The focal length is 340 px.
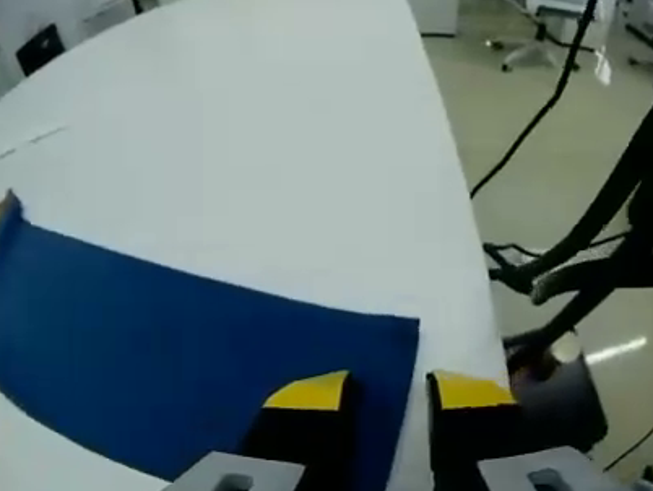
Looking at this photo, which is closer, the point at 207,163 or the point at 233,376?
the point at 233,376

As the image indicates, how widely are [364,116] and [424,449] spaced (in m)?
0.199

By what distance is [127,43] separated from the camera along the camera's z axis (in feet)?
1.778

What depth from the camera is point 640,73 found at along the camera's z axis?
148.3 centimetres

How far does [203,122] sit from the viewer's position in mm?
257

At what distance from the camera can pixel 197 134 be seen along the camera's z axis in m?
0.248

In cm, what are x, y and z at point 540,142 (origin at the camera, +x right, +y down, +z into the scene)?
(90.6, -44.4, 122.7)

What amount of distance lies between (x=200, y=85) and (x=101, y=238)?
18.5 cm

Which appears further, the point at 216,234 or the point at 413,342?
the point at 216,234

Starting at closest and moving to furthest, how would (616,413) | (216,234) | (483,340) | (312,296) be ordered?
(483,340) → (312,296) → (216,234) → (616,413)

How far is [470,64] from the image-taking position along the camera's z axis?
64.94 inches

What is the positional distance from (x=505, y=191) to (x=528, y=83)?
87.1 centimetres

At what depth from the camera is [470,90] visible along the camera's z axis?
1.496 meters

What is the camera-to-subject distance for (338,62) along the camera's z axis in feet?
0.909

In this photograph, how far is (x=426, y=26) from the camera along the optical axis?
182.0 cm

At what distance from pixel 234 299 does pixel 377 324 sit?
0.067m

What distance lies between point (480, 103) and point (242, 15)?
4.421 ft

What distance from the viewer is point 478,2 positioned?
2373 mm

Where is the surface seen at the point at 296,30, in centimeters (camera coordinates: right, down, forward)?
(-4.6, -25.2, 35.1)

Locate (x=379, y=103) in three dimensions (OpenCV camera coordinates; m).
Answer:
(0.035, -0.101, 0.228)

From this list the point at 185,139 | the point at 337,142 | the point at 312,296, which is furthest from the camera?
the point at 185,139

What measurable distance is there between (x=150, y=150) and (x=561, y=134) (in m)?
1.606

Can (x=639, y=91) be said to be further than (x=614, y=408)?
Yes
